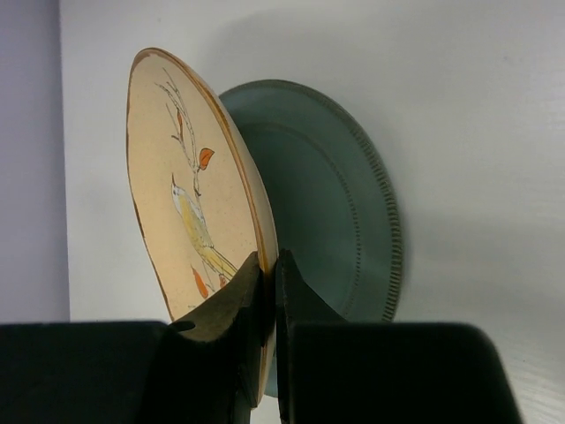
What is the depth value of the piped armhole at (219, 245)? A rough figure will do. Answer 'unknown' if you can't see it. unknown
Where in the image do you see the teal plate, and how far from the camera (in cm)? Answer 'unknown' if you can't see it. (335, 203), 21 centimetres
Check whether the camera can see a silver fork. No
